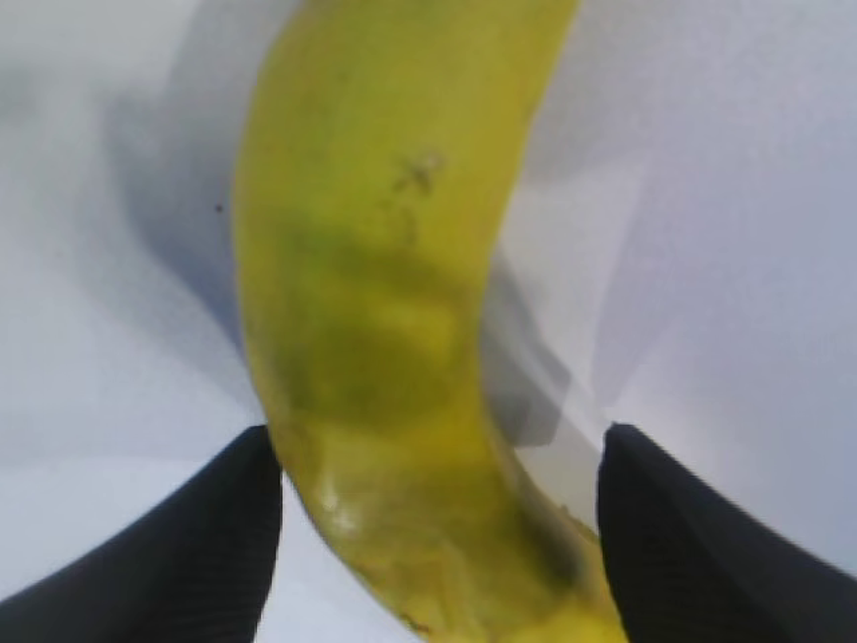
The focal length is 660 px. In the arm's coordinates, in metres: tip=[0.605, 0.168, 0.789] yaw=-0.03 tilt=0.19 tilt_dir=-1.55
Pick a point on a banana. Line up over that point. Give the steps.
Banana: at (394, 106)
Spot straight below the gripper: (441, 473)
Offset right in the picture ≈ -0.007 m
Offset up in the picture ≈ 0.070 m
Picture right, in the arm's axes = (cos(yaw), sin(yaw)) = (cos(-0.03), sin(-0.03)) = (1.000, -0.030)
Picture up, in the arm's axes = (-sin(yaw), cos(yaw)) = (0.030, 1.000)
Move = offset right · picture right + offset up · picture up = -0.007 · (1.000, -0.030) + 0.070 · (0.030, 1.000) = (-0.005, 0.070) m
Goal = tip + move = (0.605, 0.168) + (-0.005, 0.070) = (0.600, 0.238) m
Length of the move = √((-0.005)² + 0.070²) = 0.070 m
Lined up already (within 0.02 m)? 0.070 ≥ 0.02, so no
